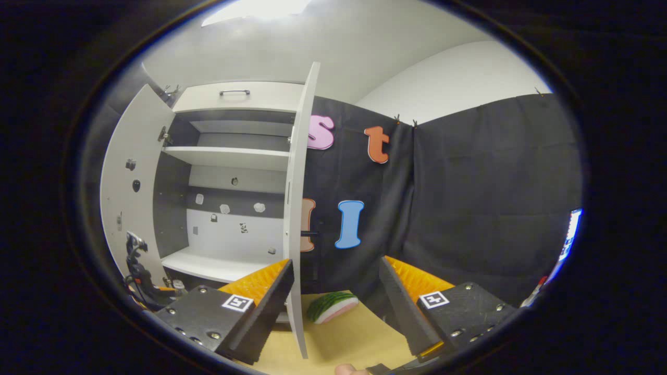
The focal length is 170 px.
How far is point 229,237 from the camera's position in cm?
62.1

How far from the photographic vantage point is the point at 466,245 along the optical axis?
24.42 inches

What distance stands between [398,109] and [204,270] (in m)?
1.900

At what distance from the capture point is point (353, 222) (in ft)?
3.008

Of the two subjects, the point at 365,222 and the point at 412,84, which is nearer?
the point at 365,222

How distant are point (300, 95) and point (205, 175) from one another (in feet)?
1.803

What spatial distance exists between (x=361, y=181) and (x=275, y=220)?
50.6 cm

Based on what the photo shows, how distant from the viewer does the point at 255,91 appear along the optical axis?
1.338ft

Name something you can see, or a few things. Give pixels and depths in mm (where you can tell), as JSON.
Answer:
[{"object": "watermelon-slice toy", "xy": [331, 307], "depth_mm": 624}, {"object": "table", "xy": [343, 338]}]

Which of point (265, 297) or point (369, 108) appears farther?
point (369, 108)

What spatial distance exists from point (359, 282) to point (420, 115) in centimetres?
151.5

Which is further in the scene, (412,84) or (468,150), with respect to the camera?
(412,84)

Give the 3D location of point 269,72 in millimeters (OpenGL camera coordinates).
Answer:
(-735, 1524, -1309)

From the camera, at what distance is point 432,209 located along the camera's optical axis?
85.6 cm

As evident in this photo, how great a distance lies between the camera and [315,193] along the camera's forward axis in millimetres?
832

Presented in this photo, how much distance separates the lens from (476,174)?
61.9 centimetres

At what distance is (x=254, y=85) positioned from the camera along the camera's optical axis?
407 mm

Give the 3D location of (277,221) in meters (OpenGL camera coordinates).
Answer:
(-0.255, -0.154, -0.705)
